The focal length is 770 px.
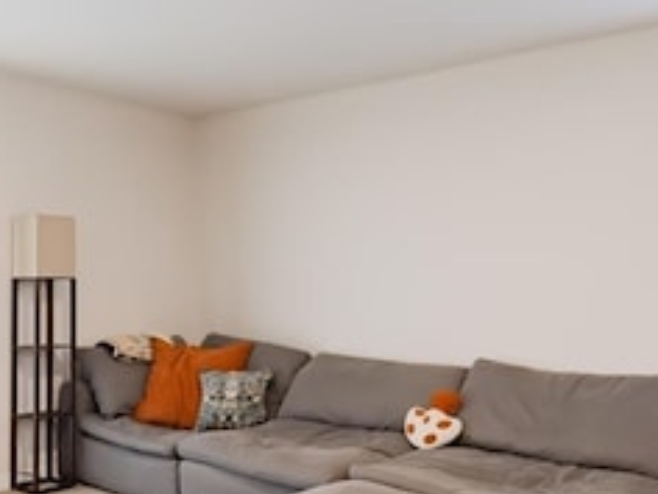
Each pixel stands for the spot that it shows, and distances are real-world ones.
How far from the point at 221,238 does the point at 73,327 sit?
130cm

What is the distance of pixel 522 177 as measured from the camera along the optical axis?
403 cm

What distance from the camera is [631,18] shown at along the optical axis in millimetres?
3538

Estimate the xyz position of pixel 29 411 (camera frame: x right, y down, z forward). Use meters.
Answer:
(-1.80, 1.01, 4.51)

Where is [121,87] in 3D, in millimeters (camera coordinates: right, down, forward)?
(-1275, -944, 4815)

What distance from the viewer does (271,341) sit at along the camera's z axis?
203 inches

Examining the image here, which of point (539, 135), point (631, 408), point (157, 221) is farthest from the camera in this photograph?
point (157, 221)

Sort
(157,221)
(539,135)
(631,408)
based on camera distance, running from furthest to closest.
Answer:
1. (157,221)
2. (539,135)
3. (631,408)

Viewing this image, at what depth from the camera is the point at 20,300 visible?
4.53 meters

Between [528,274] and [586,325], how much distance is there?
0.40m

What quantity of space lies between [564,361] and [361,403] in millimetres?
1094

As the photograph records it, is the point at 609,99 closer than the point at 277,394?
Yes

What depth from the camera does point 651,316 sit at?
3.57m

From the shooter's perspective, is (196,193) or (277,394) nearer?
(277,394)

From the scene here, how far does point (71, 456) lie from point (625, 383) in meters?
3.15

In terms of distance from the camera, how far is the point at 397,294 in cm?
452

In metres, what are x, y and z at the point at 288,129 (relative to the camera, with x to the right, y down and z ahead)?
(-0.27, -0.74, 5.15)

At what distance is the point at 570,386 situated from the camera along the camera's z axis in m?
3.58

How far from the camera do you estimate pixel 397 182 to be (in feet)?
14.9

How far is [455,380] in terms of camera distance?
400 centimetres

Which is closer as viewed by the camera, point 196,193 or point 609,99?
point 609,99

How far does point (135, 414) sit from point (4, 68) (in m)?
2.09

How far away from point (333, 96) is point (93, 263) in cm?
185
